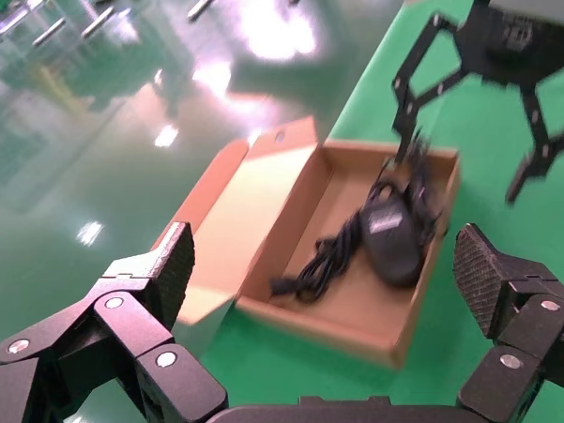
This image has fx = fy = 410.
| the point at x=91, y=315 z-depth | 110 millimeters |
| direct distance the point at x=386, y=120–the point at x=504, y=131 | 167 millimeters |
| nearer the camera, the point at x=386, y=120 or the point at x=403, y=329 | the point at x=403, y=329 |
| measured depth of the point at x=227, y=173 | 675 millimeters |
